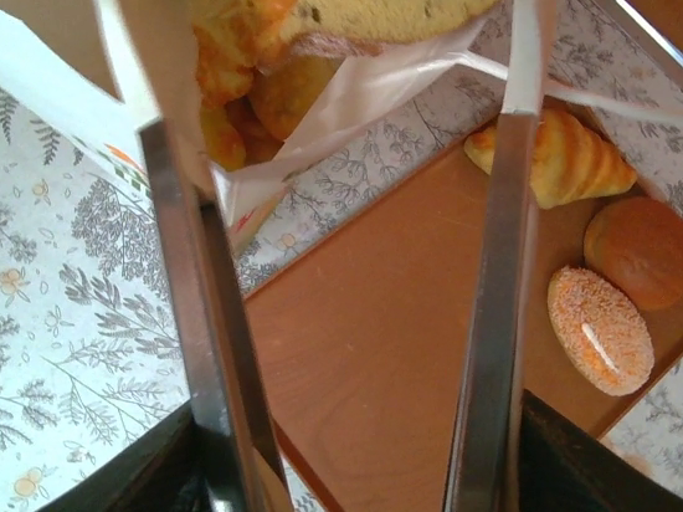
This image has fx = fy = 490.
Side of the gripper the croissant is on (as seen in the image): right
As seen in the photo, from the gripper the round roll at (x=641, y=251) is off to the right.
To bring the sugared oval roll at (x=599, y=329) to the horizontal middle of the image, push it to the left.
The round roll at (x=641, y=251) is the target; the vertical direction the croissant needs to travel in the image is down.
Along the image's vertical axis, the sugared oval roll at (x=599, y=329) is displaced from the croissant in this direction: down.
